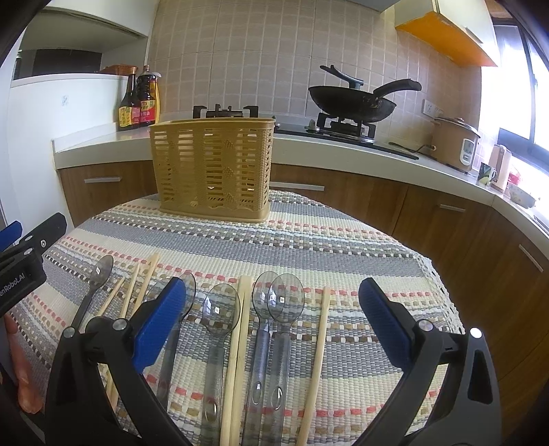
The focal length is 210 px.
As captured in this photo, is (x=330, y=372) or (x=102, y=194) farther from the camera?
(x=102, y=194)

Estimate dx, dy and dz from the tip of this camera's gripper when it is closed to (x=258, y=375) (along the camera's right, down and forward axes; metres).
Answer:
(-0.013, 0.079, 0.000)

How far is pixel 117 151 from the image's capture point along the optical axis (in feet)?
1.19

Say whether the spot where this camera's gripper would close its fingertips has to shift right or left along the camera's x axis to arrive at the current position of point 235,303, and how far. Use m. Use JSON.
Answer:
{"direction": "left", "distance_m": 0.038}

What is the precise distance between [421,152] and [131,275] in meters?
1.23

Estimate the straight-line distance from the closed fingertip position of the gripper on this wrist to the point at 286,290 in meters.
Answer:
0.09

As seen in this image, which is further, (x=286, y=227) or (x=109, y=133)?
(x=109, y=133)

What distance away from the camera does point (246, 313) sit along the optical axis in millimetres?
179

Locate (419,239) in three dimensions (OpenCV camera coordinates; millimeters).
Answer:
(440, 48, 528)

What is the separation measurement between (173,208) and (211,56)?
857 mm

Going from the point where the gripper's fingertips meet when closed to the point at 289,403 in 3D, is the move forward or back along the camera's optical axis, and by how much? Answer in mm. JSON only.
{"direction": "back", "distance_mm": 19}

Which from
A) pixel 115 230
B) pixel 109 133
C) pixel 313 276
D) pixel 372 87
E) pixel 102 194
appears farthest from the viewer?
pixel 372 87

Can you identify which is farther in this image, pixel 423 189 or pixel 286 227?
pixel 423 189

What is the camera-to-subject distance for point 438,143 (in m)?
0.76

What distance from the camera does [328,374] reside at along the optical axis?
0.431 feet

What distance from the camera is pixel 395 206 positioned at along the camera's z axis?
18.64 inches

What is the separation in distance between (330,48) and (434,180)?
784mm

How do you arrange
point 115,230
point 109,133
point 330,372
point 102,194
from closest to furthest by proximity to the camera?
1. point 330,372
2. point 115,230
3. point 102,194
4. point 109,133

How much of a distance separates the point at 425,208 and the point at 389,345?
22.03 inches

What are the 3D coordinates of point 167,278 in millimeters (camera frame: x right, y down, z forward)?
(-117, 61, 205)

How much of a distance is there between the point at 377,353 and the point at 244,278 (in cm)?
15.3

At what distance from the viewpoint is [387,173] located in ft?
1.34

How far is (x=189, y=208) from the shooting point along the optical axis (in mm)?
312

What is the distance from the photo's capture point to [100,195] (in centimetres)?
42.5

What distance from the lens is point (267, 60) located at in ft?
2.45

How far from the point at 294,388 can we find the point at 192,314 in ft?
0.36

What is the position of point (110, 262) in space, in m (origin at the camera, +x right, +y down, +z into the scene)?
(-0.211, 0.051, 0.209)
